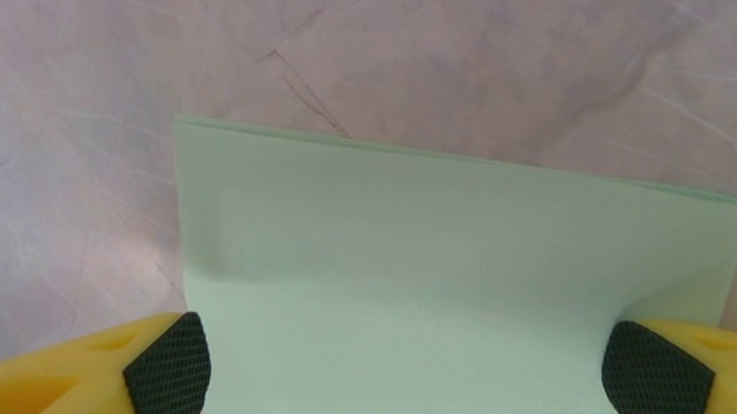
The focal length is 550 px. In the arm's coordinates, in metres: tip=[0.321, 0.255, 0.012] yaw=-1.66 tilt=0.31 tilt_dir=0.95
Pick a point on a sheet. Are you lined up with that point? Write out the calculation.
Sheet: pixel (456, 270)
Going straight down, the gripper lands at: (424, 318)
Gap right in the picture ~ 0.006 m
Gap up in the picture ~ 0.011 m
Picture right, in the arm's axes = (cos(yaw), sin(yaw)) = (cos(-1.66), sin(-1.66)) = (-0.089, -0.996)
Picture up, in the arm's axes = (-sin(yaw), cos(yaw)) = (0.996, -0.089)
Move = gap right * picture right + gap up * picture up = 0.006 * (-0.089, -0.996) + 0.011 * (0.996, -0.089) = (0.010, -0.007) m
New position = tip + move = (0.321, 0.255) + (0.010, -0.007) = (0.331, 0.248) m
Distance to move = sqrt(0.010**2 + (-0.007)**2) = 0.012 m
Lined up (within 0.02 m)? 0.012 < 0.02, so yes
